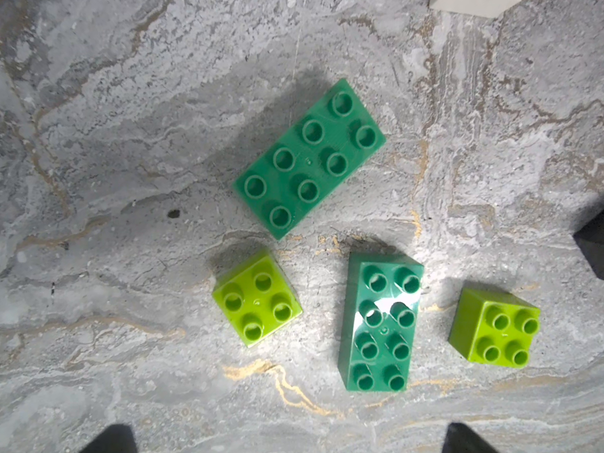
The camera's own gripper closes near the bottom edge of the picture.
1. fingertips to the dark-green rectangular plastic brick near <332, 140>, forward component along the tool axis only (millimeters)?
85 millimeters
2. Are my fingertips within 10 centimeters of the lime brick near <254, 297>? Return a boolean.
true
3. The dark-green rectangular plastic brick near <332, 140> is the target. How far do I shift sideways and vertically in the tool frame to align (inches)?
0.7 inches to the right, then 2.5 inches up
